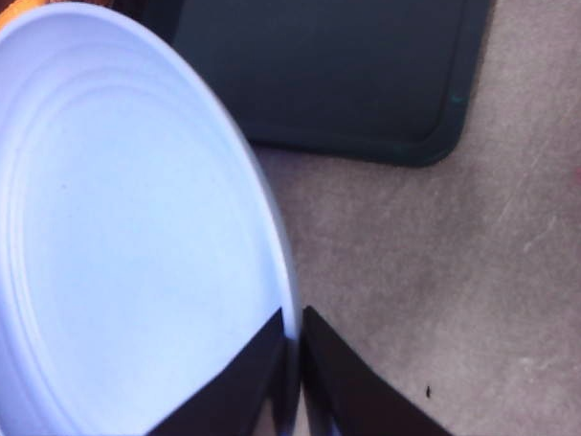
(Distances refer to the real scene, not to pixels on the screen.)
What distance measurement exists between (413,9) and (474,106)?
7.4 centimetres

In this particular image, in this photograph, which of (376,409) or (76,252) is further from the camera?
(76,252)

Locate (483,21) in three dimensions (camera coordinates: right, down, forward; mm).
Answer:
(109, -111, 244)

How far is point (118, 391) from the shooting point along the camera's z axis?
0.178 meters

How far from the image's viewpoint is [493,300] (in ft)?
0.724

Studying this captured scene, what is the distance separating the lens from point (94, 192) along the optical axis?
173 mm

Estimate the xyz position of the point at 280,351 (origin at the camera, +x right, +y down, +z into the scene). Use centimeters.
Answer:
(-0.2, 2.9, 9.3)

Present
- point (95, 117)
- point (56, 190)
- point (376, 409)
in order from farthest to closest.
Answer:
1. point (56, 190)
2. point (95, 117)
3. point (376, 409)

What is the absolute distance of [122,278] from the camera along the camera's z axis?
0.567 feet

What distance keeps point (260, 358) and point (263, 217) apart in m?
0.032

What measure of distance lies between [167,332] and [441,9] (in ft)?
0.773

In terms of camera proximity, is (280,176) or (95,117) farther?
(280,176)

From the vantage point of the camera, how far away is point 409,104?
0.828ft

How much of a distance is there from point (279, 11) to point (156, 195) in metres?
0.200

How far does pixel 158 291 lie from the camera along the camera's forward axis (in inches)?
6.38

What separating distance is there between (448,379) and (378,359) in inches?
1.41

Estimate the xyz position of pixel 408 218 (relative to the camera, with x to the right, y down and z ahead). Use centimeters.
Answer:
(6.6, 0.1, 24.3)

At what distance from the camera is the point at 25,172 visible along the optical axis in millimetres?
190

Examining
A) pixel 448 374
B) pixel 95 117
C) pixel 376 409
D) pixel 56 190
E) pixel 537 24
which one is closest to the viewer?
pixel 376 409

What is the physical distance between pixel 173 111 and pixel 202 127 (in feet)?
0.044

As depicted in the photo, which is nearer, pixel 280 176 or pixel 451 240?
pixel 451 240

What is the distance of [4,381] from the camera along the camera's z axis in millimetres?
198

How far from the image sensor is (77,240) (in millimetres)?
185
